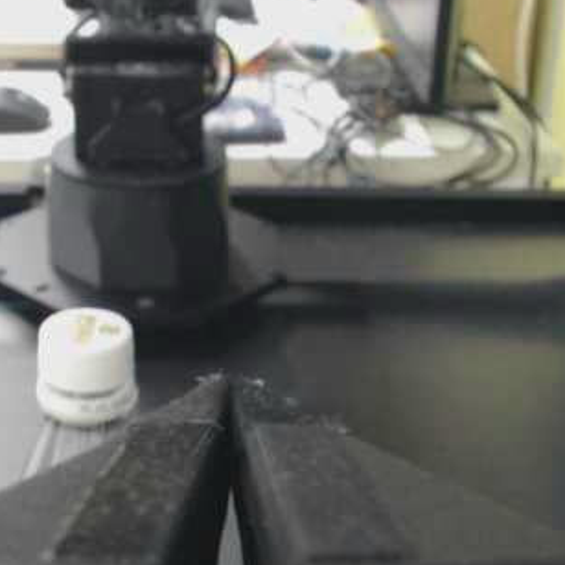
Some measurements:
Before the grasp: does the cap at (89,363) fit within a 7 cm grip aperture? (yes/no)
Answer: yes
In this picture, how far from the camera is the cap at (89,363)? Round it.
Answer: 38 cm
